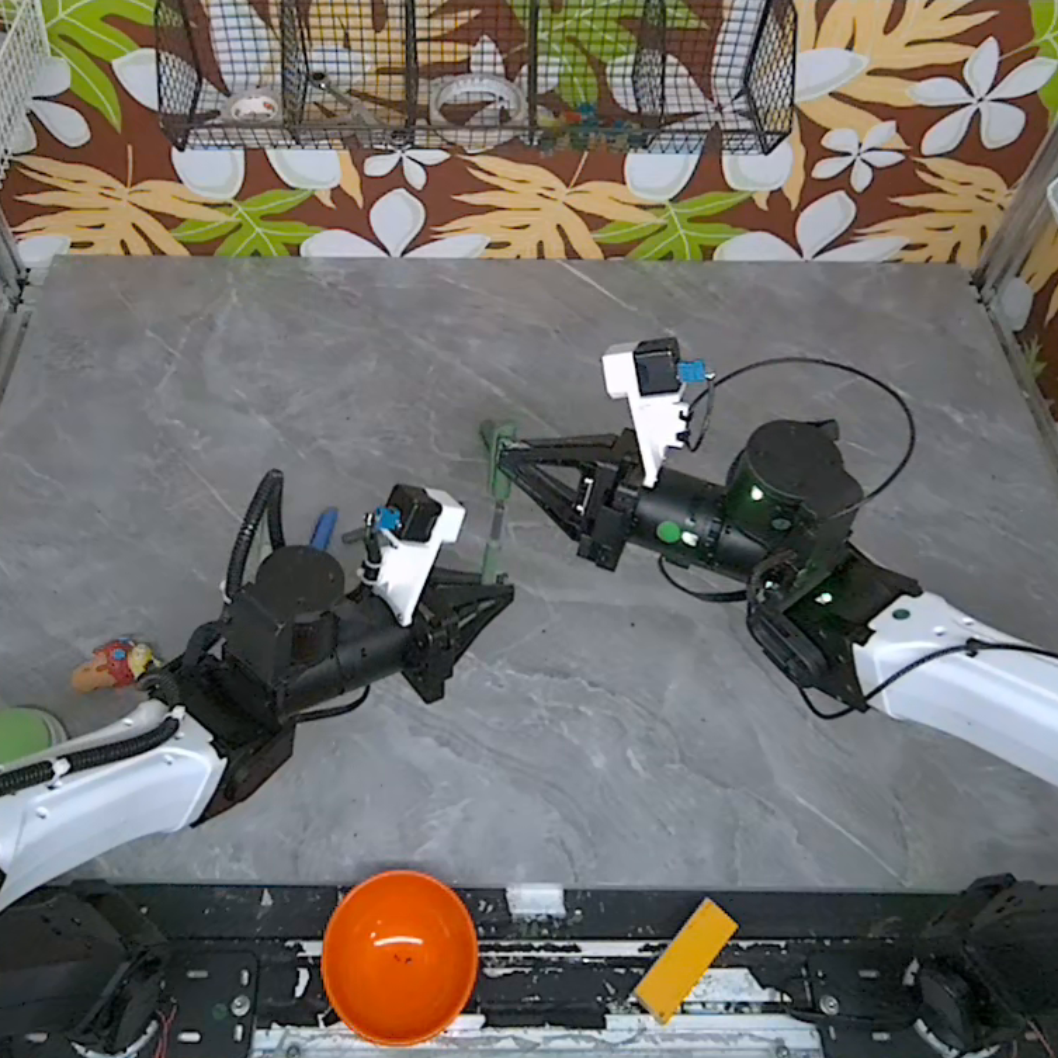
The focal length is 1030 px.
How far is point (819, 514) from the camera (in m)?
0.584
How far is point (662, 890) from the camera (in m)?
0.822
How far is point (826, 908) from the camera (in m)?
0.819
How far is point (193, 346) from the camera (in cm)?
116.7
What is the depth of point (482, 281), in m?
1.226
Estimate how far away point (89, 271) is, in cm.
124.7
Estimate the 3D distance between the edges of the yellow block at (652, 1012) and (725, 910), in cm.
9.0
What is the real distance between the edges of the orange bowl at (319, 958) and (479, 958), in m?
0.116
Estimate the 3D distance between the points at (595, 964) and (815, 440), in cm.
45.1
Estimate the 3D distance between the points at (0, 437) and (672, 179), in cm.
78.6
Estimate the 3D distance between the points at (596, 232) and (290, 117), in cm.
41.6
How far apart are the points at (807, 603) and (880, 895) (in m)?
0.355
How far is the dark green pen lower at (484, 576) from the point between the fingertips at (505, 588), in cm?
3.2
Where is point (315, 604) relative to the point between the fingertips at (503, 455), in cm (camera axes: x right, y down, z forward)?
-12.1, 8.5, -9.3
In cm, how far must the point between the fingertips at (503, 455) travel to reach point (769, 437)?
19.0
